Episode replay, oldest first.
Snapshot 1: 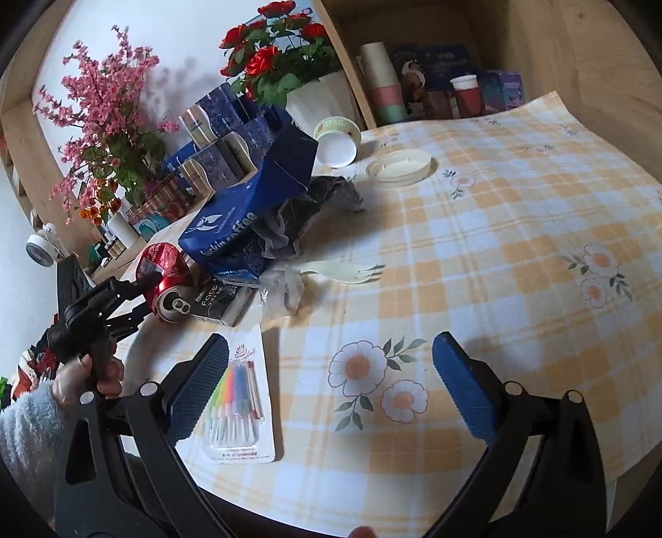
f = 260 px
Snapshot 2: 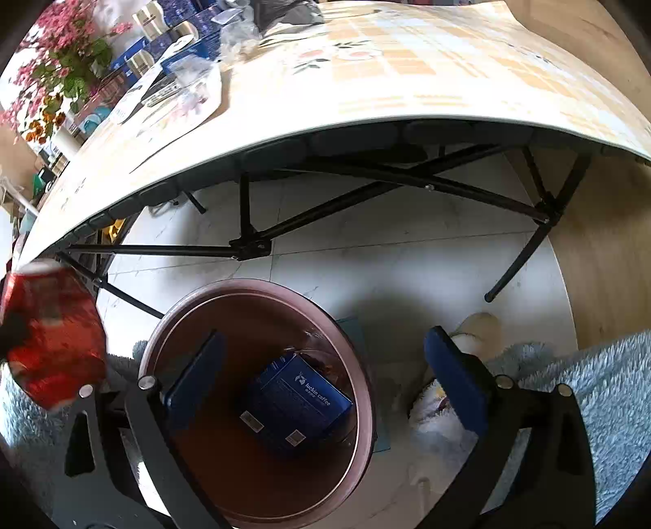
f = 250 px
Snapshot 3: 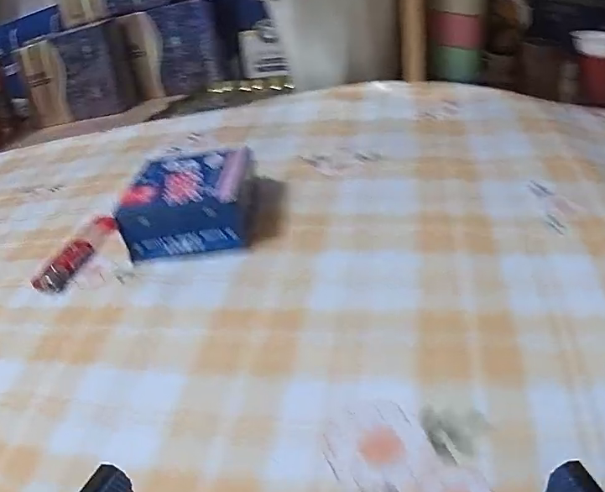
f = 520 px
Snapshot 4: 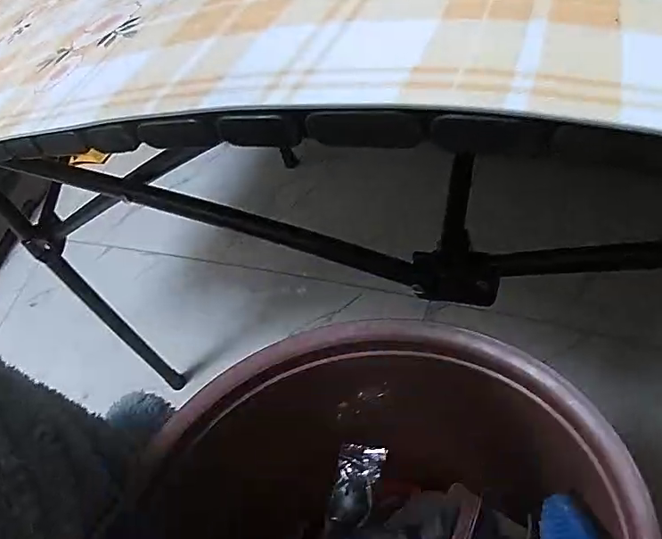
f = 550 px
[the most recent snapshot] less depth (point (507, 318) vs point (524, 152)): Point (524, 152)
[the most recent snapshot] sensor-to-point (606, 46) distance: 115 millimetres
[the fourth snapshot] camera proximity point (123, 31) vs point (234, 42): Point (234, 42)
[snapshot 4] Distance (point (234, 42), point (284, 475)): 258 millimetres
